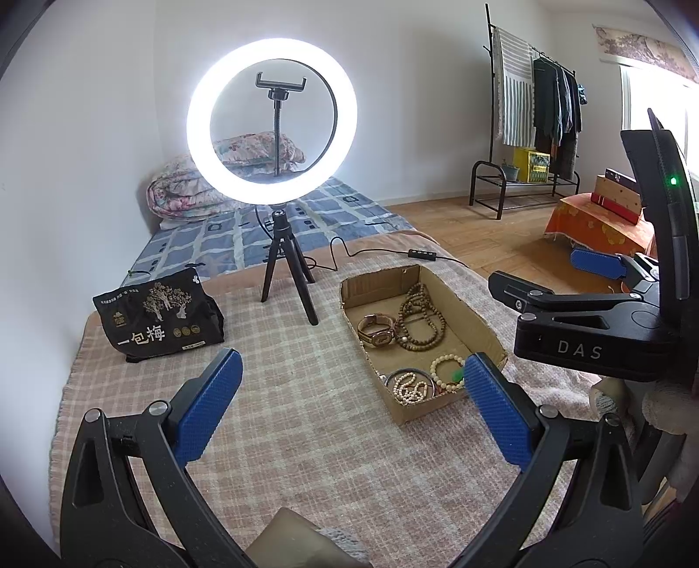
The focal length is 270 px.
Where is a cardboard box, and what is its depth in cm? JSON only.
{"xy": [375, 292], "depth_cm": 49.9}
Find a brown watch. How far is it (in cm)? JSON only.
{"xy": [379, 338], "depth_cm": 40.2}
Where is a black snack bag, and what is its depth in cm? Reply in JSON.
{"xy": [164, 316], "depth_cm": 38.1}
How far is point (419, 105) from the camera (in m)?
1.636
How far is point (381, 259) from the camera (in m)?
0.643
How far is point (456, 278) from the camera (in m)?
0.558
